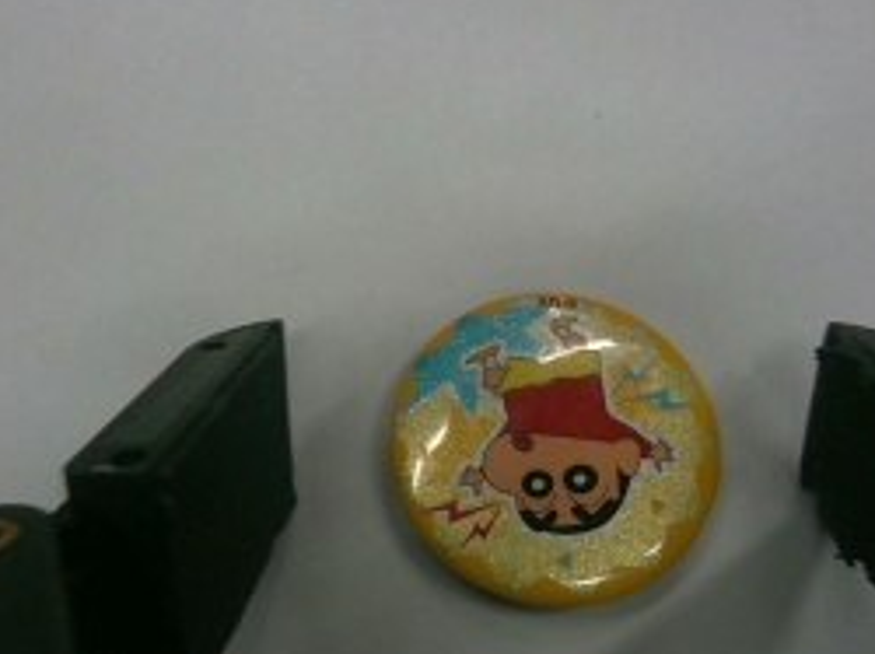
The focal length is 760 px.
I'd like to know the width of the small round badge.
4.5 centimeters wide.

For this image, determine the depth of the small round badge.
Close to 10.6 centimeters.

